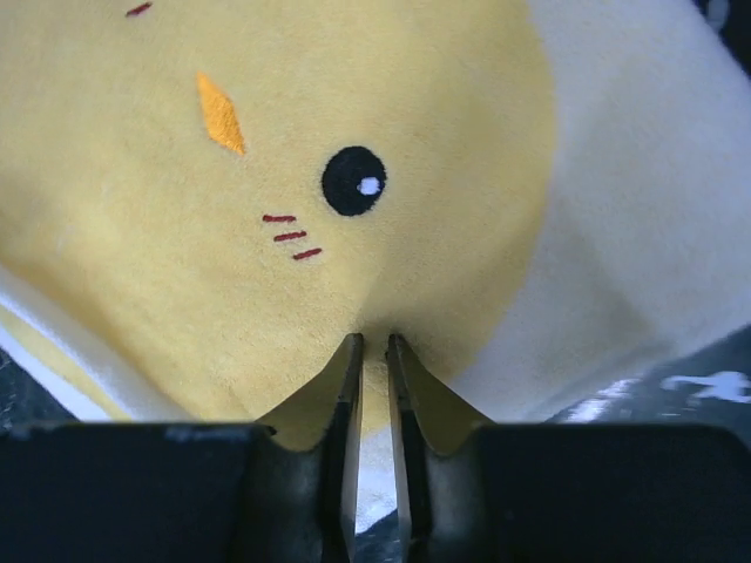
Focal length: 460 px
What's the sideways correction so the jaws line up with the towel @ (505, 182)? Tell me briefly. Answer: Best guess: 1.5 inches to the right.
In the direction the gripper is pointing, how far off is the towel @ (505, 182)? Tell me briefly. Answer: About 1.1 inches along the axis.
